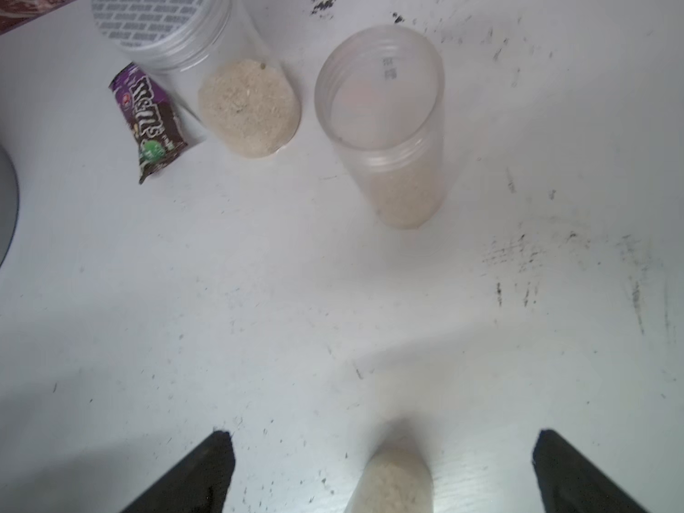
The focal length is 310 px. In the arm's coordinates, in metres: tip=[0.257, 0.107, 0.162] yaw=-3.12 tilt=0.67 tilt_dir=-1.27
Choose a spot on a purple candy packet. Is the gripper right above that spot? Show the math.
Purple candy packet: at (143, 99)
Going straight down, the gripper lands at: (426, 376)
Offset right in the image ≈ -0.267 m
Offset up in the image ≈ 0.236 m
Image right, in the arm's axes = (cos(yaw), sin(yaw)) = (cos(-3.12), sin(-3.12)) = (-1.000, -0.022)
Image up, in the arm's axes = (-sin(yaw), cos(yaw)) = (0.022, -1.000)
Move = offset right × image right + offset up × image up = -0.267 × (-1.000, -0.022) + 0.236 × (0.022, -1.000) = (0.272, -0.230) m
Goal = tip + move = (0.257, 0.107) + (0.272, -0.230) = (0.529, -0.123) m
Distance to move = √(0.272² + (-0.230)²) = 0.356 m
Lined up (within 0.02 m)? 0.356 ≥ 0.02, so no
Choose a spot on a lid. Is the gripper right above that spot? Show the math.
Lid: at (137, 24)
Going straight down, the gripper lands at: (426, 376)
Offset right in the image ≈ -0.155 m
Offset up in the image ≈ 0.196 m
Image right, in the arm's axes = (cos(yaw), sin(yaw)) = (cos(-3.12), sin(-3.12)) = (-1.000, -0.022)
Image up, in the arm's axes = (-sin(yaw), cos(yaw)) = (0.022, -1.000)
Move = offset right × image right + offset up × image up = -0.155 × (-1.000, -0.022) + 0.196 × (0.022, -1.000) = (0.159, -0.193) m
Goal = tip + move = (0.257, 0.107) + (0.159, -0.193) = (0.416, -0.086) m
Distance to move = √(0.159² + (-0.193)²) = 0.250 m
Lined up (within 0.02 m)? 0.250 ≥ 0.02, so no
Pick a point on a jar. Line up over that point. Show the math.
Jar: at (198, 46)
Going straight down, the gripper lands at: (426, 376)
Offset right in the image ≈ -0.124 m
Offset up in the image ≈ 0.189 m
Image right, in the arm's axes = (cos(yaw), sin(yaw)) = (cos(-3.12), sin(-3.12)) = (-1.000, -0.022)
Image up, in the arm's axes = (-sin(yaw), cos(yaw)) = (0.022, -1.000)
Move = offset right × image right + offset up × image up = -0.124 × (-1.000, -0.022) + 0.189 × (0.022, -1.000) = (0.128, -0.186) m
Goal = tip + move = (0.257, 0.107) + (0.128, -0.186) = (0.385, -0.079) m
Distance to move = √(0.128² + (-0.186)²) = 0.226 m
Lined up to begin with (within 0.02 m)? 0.226 ≥ 0.02, so no
